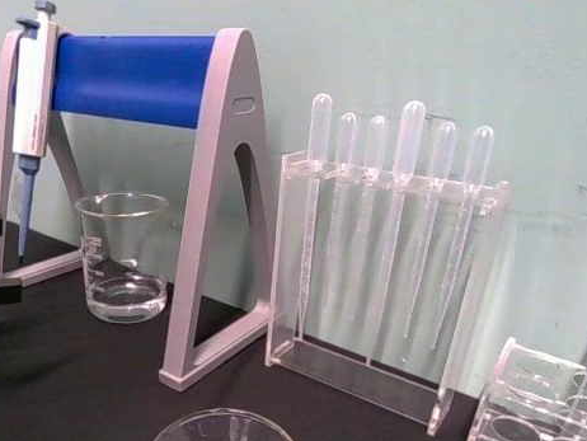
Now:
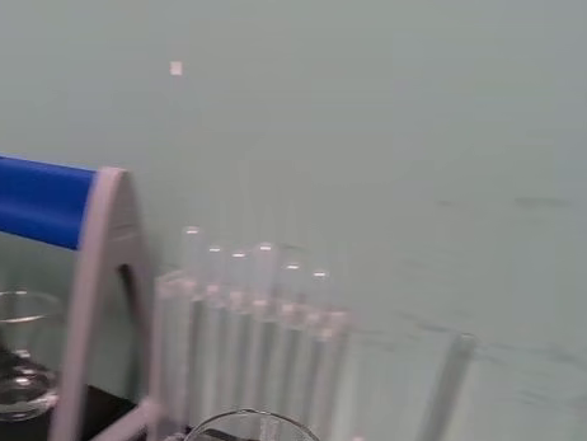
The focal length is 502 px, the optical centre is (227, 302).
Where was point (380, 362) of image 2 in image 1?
[546, 248]
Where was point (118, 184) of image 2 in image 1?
[241, 47]
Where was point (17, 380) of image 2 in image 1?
[127, 285]
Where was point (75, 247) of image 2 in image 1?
[194, 123]
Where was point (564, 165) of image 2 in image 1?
out of view
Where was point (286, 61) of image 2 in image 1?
out of view
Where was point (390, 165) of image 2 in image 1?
out of view
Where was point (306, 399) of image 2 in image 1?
[448, 296]
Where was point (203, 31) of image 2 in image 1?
out of view
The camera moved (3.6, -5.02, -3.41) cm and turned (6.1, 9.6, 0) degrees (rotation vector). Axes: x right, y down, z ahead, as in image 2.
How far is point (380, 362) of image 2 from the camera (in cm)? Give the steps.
Same point in image 1: (546, 248)
Lens distortion: small
Without the rotation = (546, 248) rotated by (-6.1, -9.6, 0) degrees = (437, 304)
Parallax in y = 304 − 362 = -58 px
Pixels from centre = 304 − 302 = 2 px
Depth = (focal length × move down − pixels from centre × move ahead) ÷ parallax = (502 × (-5.02) − 2 × (-3.41)) ÷ (-58) = (-2520.04 − (-6.82)) ÷ (-58) = -2513.22 ÷ (-58) = 43.3 cm
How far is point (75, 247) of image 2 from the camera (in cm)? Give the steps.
Same point in image 1: (194, 123)
Lens distortion: small
Without the rotation = (194, 123) rotated by (-6.1, -9.6, 0) degrees = (110, 178)
Parallax in y = 178 − 247 = -69 px
Pixels from centre = 178 − 302 = -124 px
Depth = (focal length × move down − pixels from centre × move ahead) ÷ parallax = (502 × (-5.02) − (-124) × (-3.41)) ÷ (-69) = (-2520.04 − 422.84) ÷ (-69) = -2942.88 ÷ (-69) = 42.7 cm
